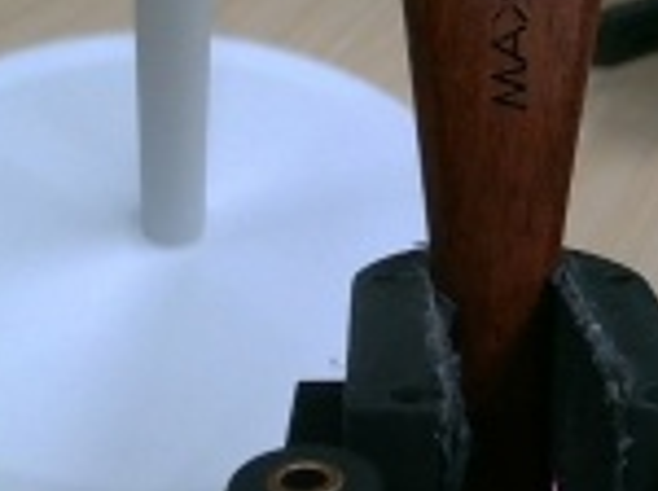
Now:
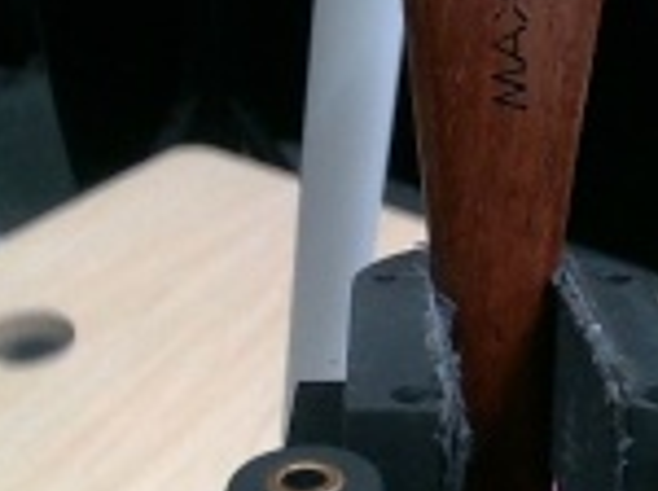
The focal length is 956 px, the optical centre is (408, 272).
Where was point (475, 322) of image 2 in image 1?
moved
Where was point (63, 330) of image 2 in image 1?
out of view
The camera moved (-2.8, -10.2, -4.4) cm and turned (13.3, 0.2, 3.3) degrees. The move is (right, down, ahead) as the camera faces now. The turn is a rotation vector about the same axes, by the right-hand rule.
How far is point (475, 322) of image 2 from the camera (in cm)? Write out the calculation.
In image 1: it moved, so can't triangulate
Depth ≈ 10.0 cm
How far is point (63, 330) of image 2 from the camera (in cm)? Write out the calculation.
In image 1: out of view, so can't triangulate
Depth ≈ 52.8 cm
